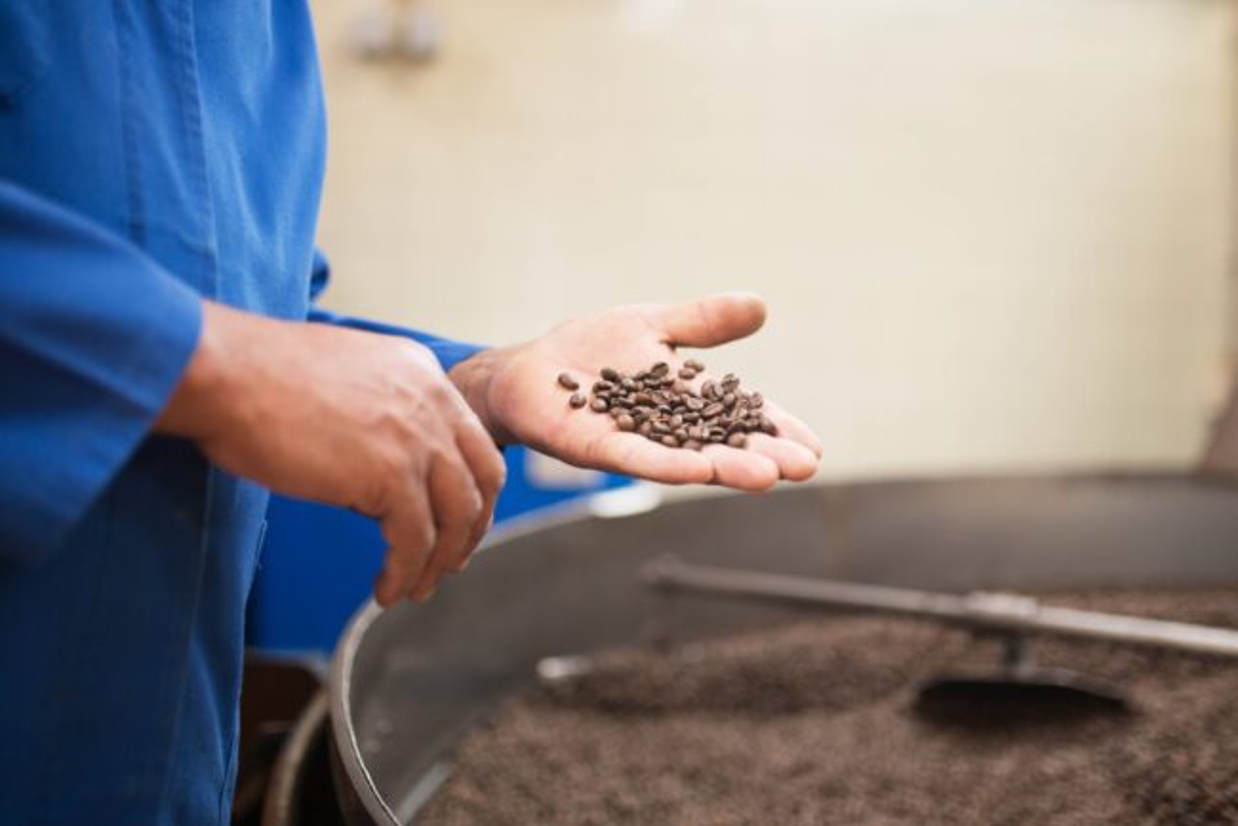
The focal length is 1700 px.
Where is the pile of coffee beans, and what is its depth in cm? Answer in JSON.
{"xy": [675, 406], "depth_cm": 79.0}
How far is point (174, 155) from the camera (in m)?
0.646
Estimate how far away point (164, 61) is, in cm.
65.1
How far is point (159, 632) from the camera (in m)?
0.659
